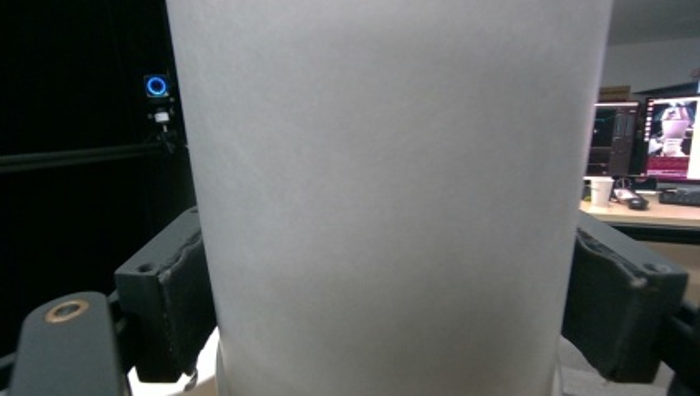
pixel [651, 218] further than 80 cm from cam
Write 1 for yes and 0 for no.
1
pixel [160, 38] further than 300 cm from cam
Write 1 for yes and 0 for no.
0
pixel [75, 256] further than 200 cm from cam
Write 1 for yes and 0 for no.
0
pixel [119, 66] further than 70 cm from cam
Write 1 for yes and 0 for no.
1
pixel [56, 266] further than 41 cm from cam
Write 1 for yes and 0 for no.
1
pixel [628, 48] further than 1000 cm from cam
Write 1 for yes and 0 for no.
0
